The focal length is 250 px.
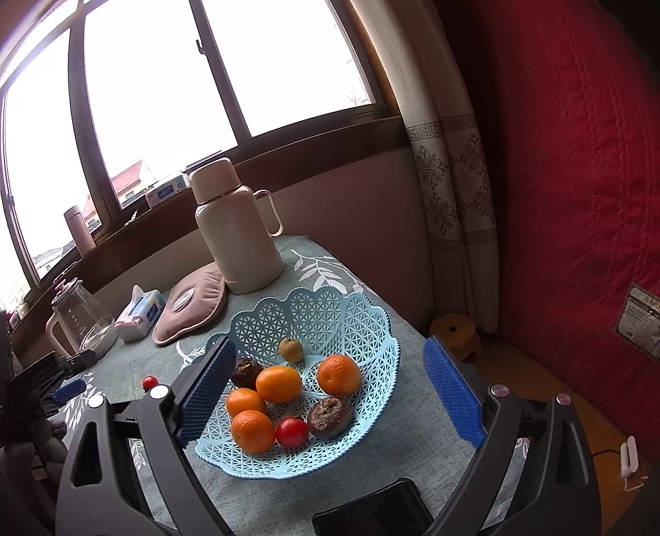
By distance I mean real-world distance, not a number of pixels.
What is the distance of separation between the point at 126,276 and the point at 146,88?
0.650 m

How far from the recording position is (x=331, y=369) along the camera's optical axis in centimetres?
20.8

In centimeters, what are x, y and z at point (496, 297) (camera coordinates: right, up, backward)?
(67.7, -10.8, -85.1)

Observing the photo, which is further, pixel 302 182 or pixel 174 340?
pixel 302 182

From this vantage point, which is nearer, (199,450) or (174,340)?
(199,450)

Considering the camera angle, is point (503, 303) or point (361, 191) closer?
point (361, 191)

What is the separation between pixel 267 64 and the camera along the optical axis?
0.647m

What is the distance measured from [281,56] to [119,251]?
0.838 meters

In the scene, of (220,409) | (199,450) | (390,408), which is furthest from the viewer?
(220,409)

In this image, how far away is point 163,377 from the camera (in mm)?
309

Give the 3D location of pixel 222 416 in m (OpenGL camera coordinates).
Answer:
(-0.106, -0.147, -0.210)

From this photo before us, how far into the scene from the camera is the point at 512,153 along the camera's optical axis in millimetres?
606

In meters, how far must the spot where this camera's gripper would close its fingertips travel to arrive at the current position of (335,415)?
0.089

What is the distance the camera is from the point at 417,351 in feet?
0.775

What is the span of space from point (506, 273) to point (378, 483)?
0.946 meters

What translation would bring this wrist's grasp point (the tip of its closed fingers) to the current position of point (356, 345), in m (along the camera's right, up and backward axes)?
(0.029, -0.040, -0.121)

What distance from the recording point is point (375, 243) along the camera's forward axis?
867 mm

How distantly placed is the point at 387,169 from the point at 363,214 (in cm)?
17.9

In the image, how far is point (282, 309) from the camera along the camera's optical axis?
0.997 feet

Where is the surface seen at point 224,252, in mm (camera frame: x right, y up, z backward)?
(-186, 33, -434)

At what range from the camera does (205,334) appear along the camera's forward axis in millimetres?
374

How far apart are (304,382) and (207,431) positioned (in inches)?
4.45

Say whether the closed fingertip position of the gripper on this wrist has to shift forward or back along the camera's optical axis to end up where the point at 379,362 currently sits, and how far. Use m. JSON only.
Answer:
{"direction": "forward", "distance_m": 0.080}

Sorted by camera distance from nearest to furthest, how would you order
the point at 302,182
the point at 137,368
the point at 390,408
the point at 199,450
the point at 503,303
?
the point at 199,450, the point at 390,408, the point at 137,368, the point at 302,182, the point at 503,303

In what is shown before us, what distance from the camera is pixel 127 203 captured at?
0.653 metres

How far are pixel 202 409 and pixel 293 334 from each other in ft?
0.735

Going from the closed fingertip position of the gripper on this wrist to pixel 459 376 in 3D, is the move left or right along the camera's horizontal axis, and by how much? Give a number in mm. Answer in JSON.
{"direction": "right", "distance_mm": 47}
